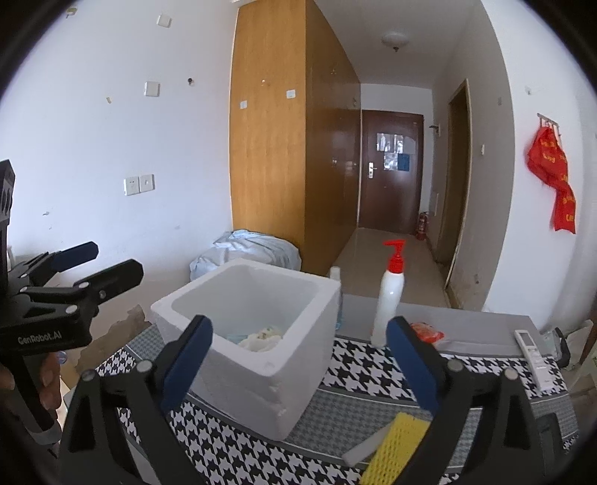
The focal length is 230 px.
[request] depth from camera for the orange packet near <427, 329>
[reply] ~14.9 in
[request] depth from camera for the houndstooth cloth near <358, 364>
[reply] ~13.8 in
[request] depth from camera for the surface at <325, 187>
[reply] ~71.6 in
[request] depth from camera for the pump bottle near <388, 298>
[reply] ~13.7 in
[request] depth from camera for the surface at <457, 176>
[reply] ~80.2 in
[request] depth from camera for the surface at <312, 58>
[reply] ~44.8 in
